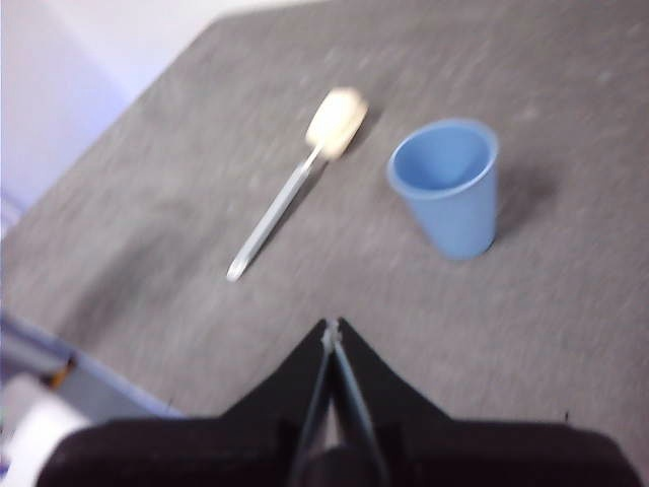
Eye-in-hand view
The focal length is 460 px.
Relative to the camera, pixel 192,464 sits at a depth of 2.1 inches.
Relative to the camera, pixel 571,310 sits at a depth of 14.1 inches.
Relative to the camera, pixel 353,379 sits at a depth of 3.7 inches.
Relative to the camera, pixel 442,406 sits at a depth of 13.8 inches.
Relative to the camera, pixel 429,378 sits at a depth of 14.5 inches.
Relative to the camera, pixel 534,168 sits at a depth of 17.8 inches.
